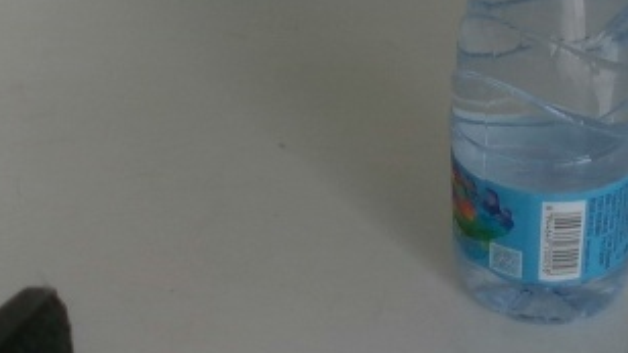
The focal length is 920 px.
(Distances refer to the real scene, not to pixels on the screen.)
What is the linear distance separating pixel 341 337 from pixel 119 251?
10.8 cm

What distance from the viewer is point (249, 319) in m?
0.360

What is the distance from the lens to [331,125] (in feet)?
1.542

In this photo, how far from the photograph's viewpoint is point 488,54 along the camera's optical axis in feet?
0.988

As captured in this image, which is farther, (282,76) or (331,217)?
(282,76)

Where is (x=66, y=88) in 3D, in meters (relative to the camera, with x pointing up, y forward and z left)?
(0.049, 0.518, 0.140)

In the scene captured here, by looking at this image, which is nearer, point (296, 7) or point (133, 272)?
point (133, 272)

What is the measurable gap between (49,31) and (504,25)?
0.368 meters

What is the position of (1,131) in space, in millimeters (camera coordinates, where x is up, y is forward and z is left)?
(24, 482, 164)

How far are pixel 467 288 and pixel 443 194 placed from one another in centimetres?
6.1

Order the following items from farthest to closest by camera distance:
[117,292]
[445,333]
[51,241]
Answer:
1. [51,241]
2. [117,292]
3. [445,333]

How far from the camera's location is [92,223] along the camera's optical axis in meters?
0.414

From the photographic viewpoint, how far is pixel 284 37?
554 millimetres

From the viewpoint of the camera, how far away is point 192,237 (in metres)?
0.403

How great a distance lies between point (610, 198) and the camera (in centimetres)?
31.2

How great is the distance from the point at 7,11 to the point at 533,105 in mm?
426

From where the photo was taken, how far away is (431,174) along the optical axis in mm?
431
